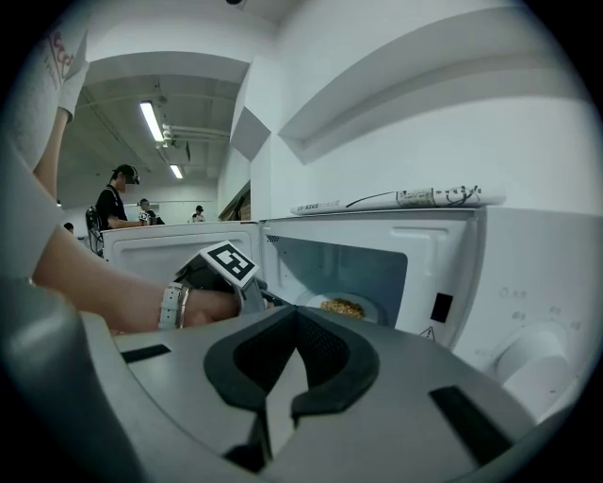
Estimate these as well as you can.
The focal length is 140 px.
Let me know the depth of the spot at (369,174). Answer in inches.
~17.4 inches
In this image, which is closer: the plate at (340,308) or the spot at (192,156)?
the plate at (340,308)
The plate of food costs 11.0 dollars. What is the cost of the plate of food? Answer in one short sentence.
The plate of food costs 11.0 dollars.
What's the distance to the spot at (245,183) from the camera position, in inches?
~52.1 inches
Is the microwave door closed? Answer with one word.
No
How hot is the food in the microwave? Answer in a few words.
Can't tell from the photo.
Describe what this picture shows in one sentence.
A wide-angle view past a gripper shows an open white microwave with a plate of food inside, someone's arm reaching toward it, and a few people in the background of a white room.
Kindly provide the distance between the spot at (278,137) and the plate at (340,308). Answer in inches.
~31.1 inches
